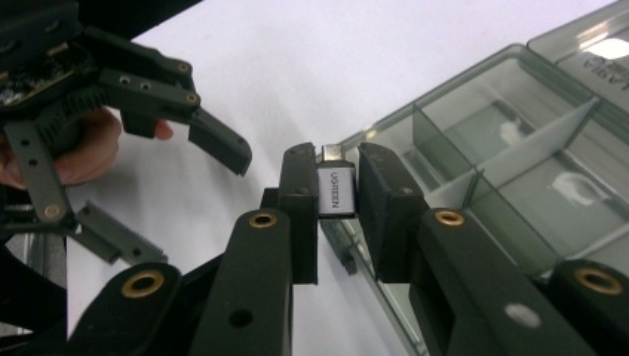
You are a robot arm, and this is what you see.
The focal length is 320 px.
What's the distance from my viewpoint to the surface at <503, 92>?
Maybe 20.0 centimetres.
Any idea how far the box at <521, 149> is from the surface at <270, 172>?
About 14.6 centimetres, straight-line.
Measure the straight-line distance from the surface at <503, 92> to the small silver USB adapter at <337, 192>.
That's roughly 16.2 centimetres.
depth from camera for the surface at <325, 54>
It's about 26.2 centimetres away.
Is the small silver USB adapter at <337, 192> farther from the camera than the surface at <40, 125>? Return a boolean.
false
